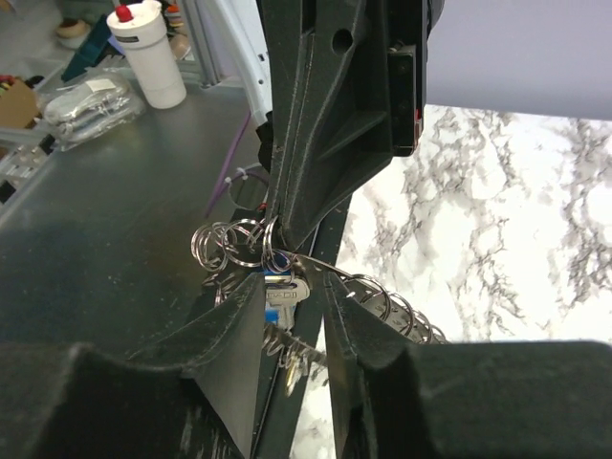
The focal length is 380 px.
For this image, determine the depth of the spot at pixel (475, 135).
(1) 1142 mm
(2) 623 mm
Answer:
2
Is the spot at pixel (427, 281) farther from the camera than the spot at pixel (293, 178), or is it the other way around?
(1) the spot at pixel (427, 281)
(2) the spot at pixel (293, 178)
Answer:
1
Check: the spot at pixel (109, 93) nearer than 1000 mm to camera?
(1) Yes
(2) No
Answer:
1
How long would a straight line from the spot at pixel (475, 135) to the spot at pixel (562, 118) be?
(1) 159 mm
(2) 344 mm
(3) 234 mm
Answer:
1
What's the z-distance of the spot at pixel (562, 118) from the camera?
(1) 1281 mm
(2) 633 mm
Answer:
2
